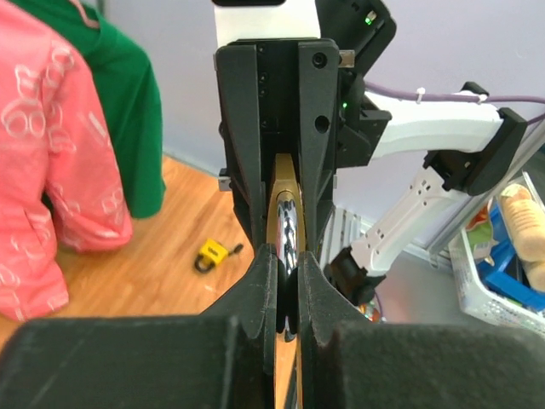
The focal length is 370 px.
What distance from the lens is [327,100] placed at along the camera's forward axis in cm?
19.2

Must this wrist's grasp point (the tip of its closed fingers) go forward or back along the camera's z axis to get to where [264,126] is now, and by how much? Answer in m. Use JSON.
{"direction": "forward", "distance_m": 0.058}

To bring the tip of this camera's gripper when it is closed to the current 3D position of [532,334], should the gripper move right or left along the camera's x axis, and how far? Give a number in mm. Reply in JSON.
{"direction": "right", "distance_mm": 18}

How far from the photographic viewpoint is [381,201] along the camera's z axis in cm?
91.7

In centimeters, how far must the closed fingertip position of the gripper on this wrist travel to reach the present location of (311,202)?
4.2

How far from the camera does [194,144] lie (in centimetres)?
93.8

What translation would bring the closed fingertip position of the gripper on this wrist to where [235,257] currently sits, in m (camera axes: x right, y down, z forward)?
(-0.078, 0.083, 0.569)

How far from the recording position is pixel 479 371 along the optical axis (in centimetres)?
3.1

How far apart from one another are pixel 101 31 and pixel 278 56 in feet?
0.989

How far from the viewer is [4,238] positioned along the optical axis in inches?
17.04

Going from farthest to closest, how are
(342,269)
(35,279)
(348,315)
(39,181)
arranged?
(342,269), (35,279), (39,181), (348,315)

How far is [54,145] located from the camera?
0.411 m

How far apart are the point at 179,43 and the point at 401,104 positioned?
0.587m

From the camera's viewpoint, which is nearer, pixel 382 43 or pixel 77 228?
pixel 382 43

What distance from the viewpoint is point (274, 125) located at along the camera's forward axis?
0.212 metres

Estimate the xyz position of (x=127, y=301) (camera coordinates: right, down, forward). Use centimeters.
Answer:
(-22.8, 15.2, 58.7)

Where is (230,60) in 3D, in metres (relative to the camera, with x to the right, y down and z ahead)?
(-0.022, -0.074, 0.191)

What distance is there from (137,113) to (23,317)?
0.309 meters

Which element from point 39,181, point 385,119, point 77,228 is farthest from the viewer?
point 77,228

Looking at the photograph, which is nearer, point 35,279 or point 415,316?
point 35,279

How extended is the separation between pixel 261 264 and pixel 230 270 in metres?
0.596

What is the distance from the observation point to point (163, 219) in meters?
0.734

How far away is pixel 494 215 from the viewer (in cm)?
83.9

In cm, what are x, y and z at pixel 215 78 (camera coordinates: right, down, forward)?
(-12.4, -27.8, 82.3)

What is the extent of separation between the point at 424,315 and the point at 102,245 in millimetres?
649

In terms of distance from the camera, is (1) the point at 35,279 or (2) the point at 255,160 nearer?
(2) the point at 255,160

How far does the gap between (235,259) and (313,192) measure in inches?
21.83
